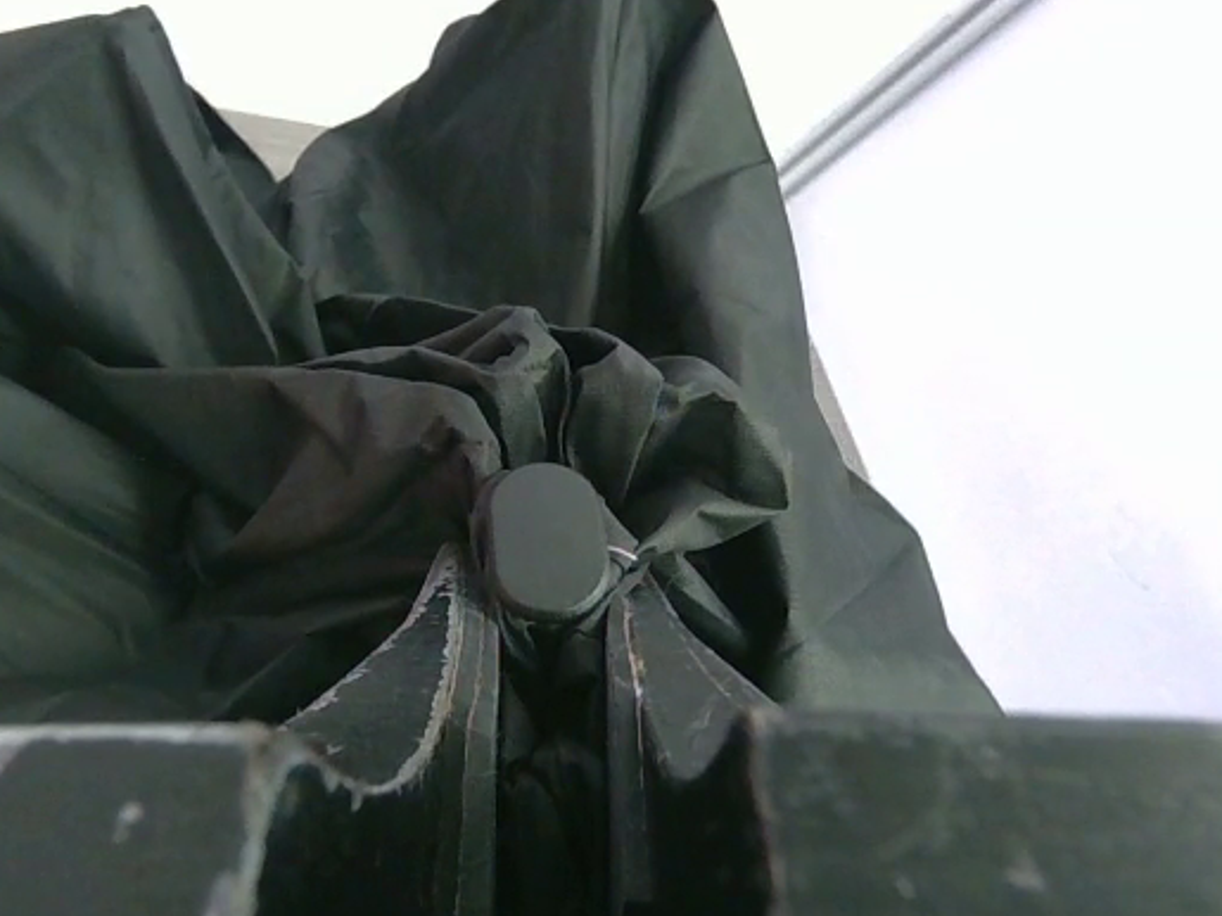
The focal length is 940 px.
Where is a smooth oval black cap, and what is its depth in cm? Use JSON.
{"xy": [549, 544], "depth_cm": 12.8}
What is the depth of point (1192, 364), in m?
0.636
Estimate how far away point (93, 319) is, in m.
0.208
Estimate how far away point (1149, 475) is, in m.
0.661
